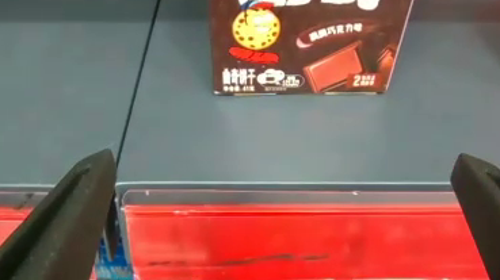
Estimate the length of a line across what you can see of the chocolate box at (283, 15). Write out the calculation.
True size ≈ 8.8 cm
Edge pixels: (210, 15), (407, 15)
Size in pixels = 407 - 210 = 197 px
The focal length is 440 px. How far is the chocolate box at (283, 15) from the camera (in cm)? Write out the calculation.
Depth = focal length × true size / size in pixels = 440 × 8.8 / 197 = 19.7 cm
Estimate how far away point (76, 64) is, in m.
0.252
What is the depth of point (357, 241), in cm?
19.8
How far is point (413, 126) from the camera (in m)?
0.219
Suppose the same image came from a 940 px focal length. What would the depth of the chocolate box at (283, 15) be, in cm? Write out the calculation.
Depth = focal length × true size / size in pixels = 940 × 8.8 / 197 = 42.0 cm
